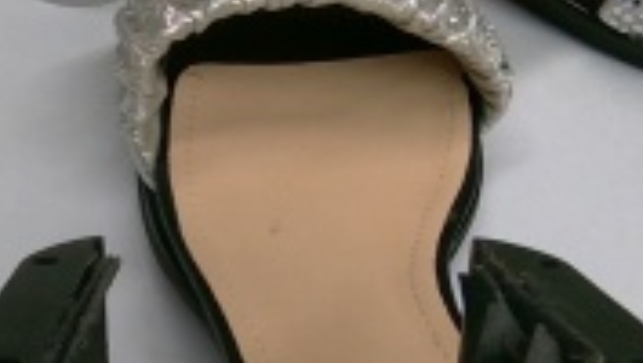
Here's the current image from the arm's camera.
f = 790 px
**Question:** ok so pixel <517, 252> and pixel <23, 176>, which one is further away from the camera in this shot
**Answer:** Pixel <23, 176>.

**Question:** ok so pixel <506, 197> and pixel <190, 186>, which one is further away from the camera in this shot
**Answer:** Pixel <506, 197>.

**Question:** Checking: how far is pixel <176, 136> from pixel <190, 186>?
**Answer:** 0.6in.

**Question:** Could you estimate how far pixel <136, 263> is from the camera?
**Answer:** 7.0in.

**Question:** How much distance separates the camera from pixel <187, 353>?
**Answer:** 6.6in.

**Question:** I need to know if pixel <176, 136> is closer than 10in to the camera.
**Answer:** Yep.

